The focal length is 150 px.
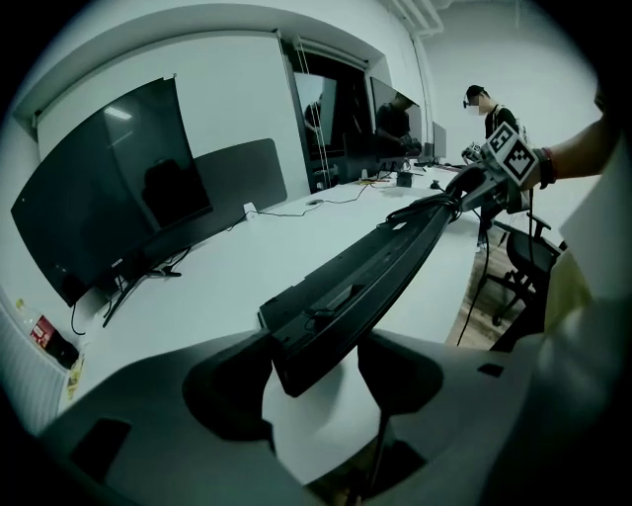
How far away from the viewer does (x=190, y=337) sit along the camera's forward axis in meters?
0.158

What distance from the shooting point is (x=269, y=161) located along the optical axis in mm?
465

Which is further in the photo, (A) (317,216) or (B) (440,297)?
(A) (317,216)

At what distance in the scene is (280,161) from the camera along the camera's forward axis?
68.3 cm

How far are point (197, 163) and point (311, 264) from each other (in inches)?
18.01

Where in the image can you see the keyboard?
(380, 263)

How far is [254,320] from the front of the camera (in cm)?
17.4

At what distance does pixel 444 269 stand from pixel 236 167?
58.6cm

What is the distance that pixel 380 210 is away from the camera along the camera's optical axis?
374mm

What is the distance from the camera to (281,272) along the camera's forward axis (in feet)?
0.799

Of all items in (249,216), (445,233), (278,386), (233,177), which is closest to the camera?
(278,386)

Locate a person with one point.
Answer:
[486,103]

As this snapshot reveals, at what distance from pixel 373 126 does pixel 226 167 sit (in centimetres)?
136.4

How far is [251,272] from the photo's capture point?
0.846 ft

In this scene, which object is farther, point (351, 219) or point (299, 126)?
point (299, 126)

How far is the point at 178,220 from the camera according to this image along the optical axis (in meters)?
0.290

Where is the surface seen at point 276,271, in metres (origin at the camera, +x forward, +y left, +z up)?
(0.248, 0.067, -0.028)

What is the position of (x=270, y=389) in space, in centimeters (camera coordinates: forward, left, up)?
(10.6, 4.2, -12.4)

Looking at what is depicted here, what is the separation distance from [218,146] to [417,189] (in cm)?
79.2
